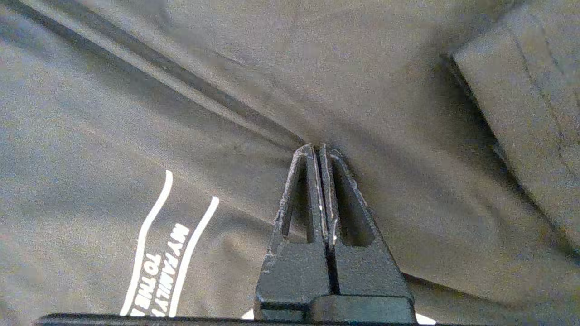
Depth estimate for the spot at pixel (411, 227), please. Report lengths in centimetres. Roughly is fine.
11 centimetres
Tell which is farther away: the spot at pixel (490, 106) or the spot at pixel (26, 250).
the spot at pixel (26, 250)
Is distance camera to the spot at pixel (64, 280) smaller than 30 centimetres? (yes/no)
yes
How much is the distance from the spot at pixel (490, 106) to the spot at pixel (209, 289) (centimetres)? Roughly is fine.
14 centimetres
What distance is there between the spot at pixel (26, 250) and the spot at pixel (164, 276) (centimetres)? Roughly is fine.
8 centimetres
From the viewpoint of this shot, is the spot at pixel (209, 289) under 30 centimetres away? (yes/no)
yes
Say how far the spot at pixel (185, 32) is from the spot at pixel (411, 227). Report lengths in centimetres. Roughly is fine.
13 centimetres
